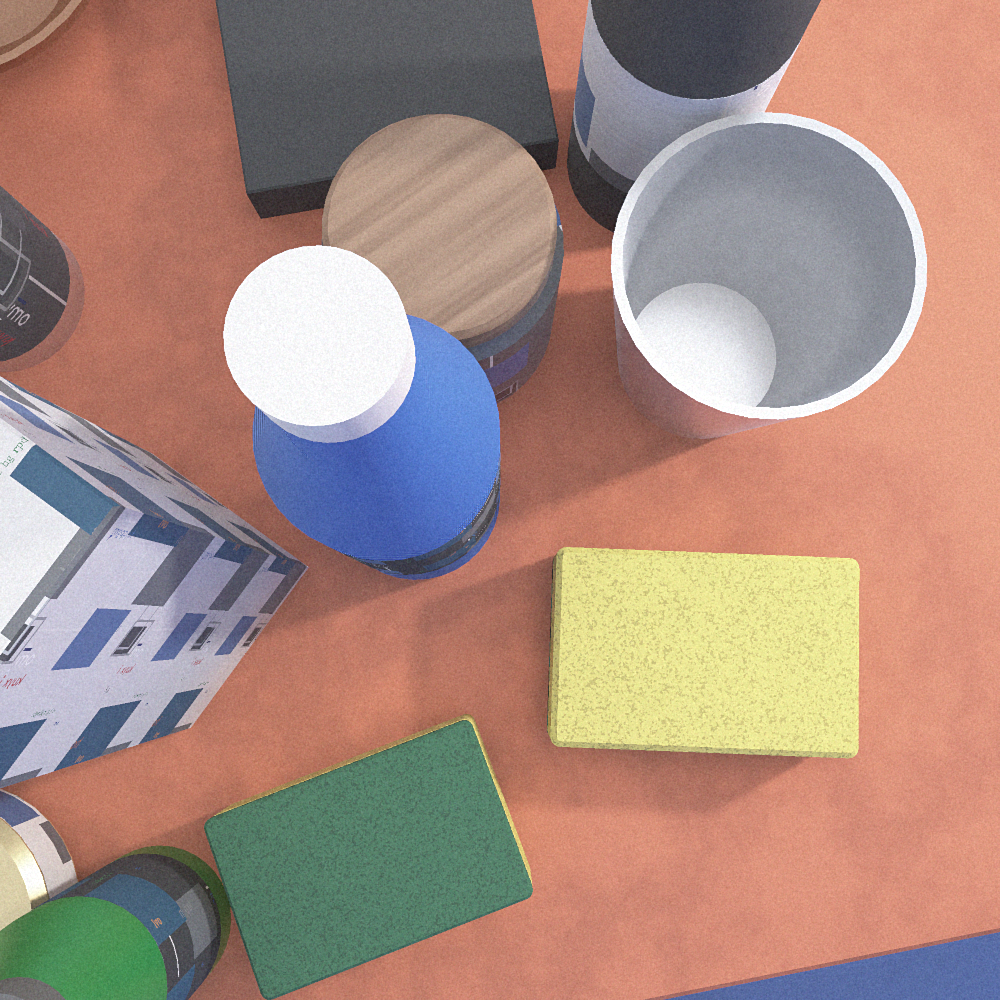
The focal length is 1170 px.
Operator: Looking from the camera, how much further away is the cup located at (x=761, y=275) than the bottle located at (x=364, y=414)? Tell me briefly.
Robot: The cup located at (x=761, y=275) is 21.3 cm farther back.
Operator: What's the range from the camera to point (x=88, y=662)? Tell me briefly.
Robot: Estimated at 25.2 cm.
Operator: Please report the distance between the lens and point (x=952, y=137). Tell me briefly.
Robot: Looks like 43.4 cm.
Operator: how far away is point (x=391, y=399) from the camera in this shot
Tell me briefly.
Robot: I'd say 19.5 cm.
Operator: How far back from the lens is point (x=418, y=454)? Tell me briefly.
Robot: It's roughly 24.4 cm from the lens.
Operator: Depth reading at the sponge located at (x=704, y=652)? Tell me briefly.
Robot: It's roughly 38.0 cm from the lens.
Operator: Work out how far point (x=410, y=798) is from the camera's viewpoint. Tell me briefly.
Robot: That's 37.3 cm.
